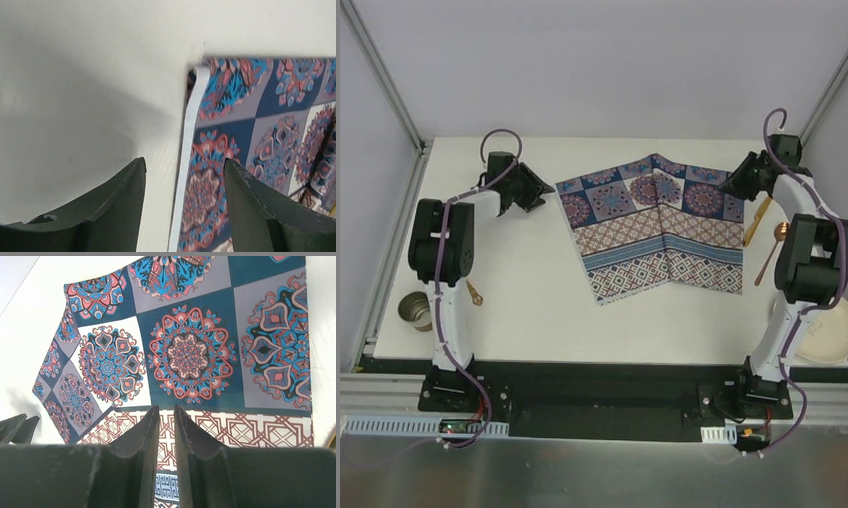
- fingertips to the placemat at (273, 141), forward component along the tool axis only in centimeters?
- 8.3 cm
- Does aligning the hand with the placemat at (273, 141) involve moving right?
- yep
